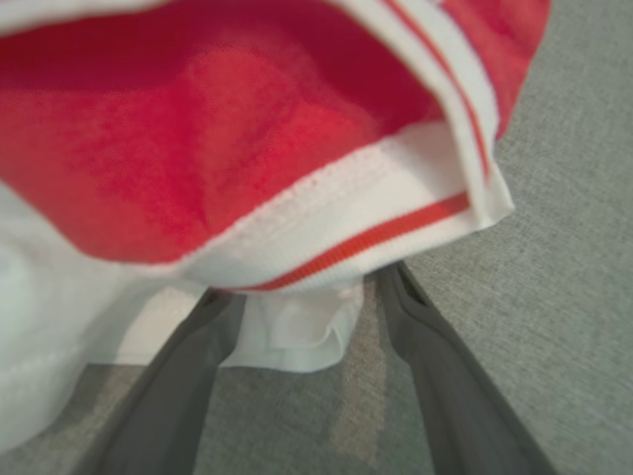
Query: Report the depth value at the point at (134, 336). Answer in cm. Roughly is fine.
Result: About 8 centimetres.
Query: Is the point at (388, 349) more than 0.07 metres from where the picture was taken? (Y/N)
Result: Y
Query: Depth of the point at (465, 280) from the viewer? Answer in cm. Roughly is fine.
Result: 10 centimetres, roughly.
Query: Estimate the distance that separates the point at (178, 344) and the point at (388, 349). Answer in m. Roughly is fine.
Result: It comes to 0.05 metres.
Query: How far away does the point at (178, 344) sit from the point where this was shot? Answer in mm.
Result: The depth is 68 millimetres.
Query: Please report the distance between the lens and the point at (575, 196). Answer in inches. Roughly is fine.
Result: Maybe 4 inches.
